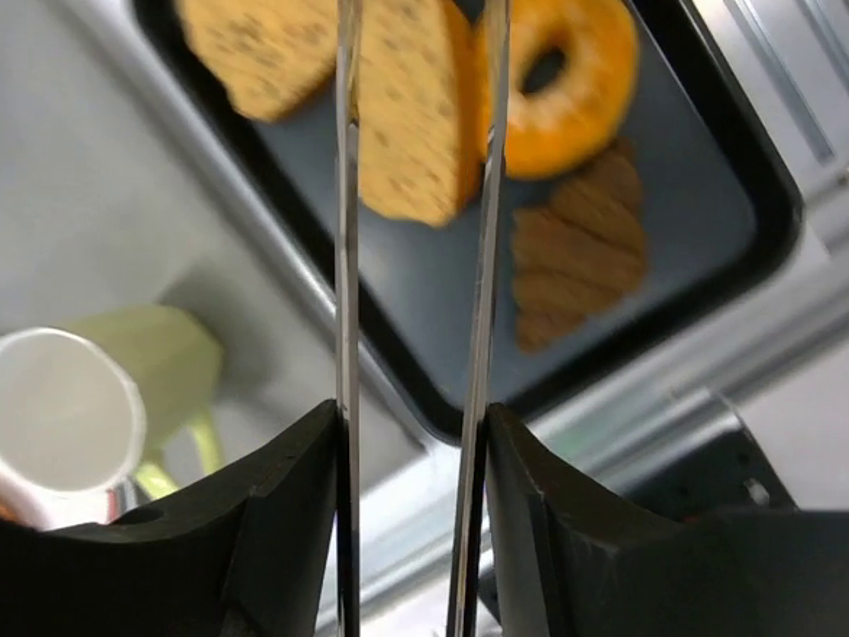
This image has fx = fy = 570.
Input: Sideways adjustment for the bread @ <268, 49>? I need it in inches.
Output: Left: 3.3 in.
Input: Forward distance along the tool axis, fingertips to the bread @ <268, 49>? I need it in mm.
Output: 230 mm.
